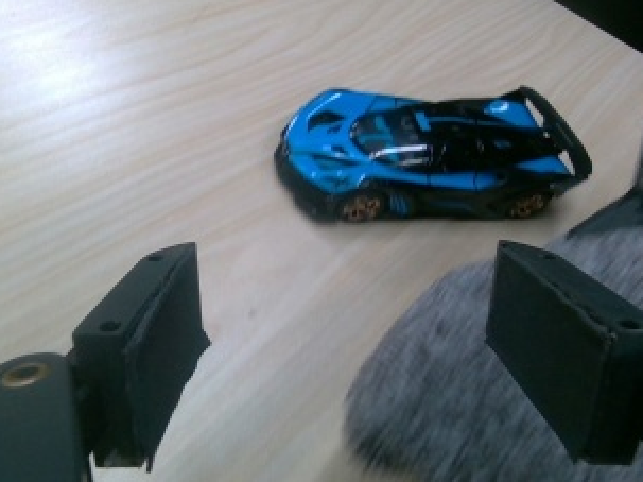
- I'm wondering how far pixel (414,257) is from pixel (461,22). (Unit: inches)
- 9.4 in
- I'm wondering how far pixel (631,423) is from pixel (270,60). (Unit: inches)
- 10.1 in
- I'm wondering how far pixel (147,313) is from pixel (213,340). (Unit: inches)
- 4.0 in
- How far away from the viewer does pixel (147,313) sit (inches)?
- 2.8 in
